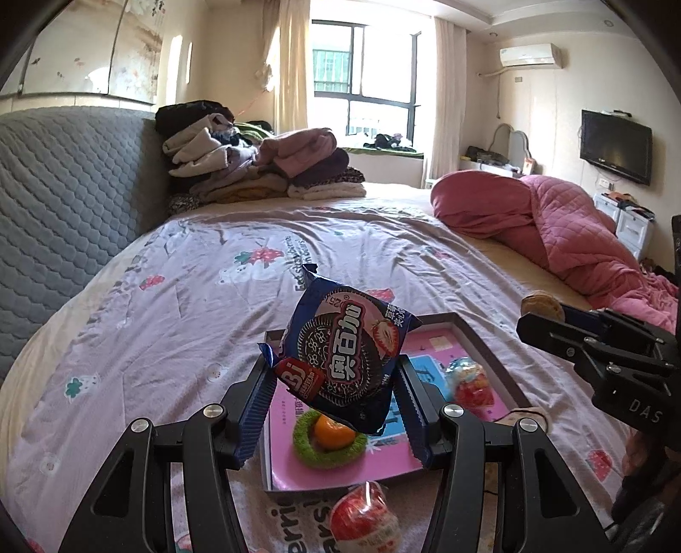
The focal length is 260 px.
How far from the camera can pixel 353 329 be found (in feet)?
0.366

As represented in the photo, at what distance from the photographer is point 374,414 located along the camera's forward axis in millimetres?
102

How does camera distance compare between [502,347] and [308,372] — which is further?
[502,347]

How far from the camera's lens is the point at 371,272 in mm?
560

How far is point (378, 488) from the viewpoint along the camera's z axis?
0.554 ft

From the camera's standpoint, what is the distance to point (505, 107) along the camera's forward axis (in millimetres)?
2081

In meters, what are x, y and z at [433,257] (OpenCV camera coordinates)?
(0.240, -0.085, 0.614)

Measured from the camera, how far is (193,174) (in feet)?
3.231

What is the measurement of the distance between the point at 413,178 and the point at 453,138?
711mm

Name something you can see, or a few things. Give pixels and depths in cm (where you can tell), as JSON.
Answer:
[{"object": "walnut", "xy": [543, 304], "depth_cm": 11.9}, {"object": "bed", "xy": [170, 319], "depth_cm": 38.9}, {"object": "red-and-white wrapped ball", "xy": [364, 521]}, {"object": "green ring", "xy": [325, 458]}, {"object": "shallow dark-framed tray", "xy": [489, 353], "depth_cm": 31.8}, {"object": "blue biscuit packet", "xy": [347, 355], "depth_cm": 10.6}]

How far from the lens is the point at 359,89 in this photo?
2.667 m

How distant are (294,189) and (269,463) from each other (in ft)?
3.766

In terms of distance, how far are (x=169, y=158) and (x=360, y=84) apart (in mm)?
2857

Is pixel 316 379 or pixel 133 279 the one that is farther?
pixel 133 279

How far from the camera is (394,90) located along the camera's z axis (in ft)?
8.943

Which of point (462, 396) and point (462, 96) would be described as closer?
point (462, 396)

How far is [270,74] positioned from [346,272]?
8.232 ft

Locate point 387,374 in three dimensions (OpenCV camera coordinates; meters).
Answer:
(0.022, 0.035, 0.106)
